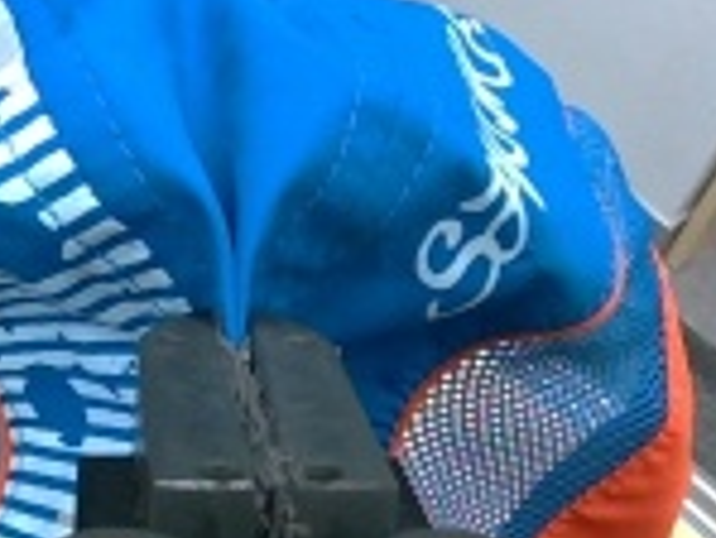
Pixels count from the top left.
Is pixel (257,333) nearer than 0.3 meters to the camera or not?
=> Yes.
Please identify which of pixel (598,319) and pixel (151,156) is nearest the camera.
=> Pixel (151,156).
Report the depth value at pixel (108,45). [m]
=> 0.126 meters.
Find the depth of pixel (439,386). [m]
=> 0.143 meters.
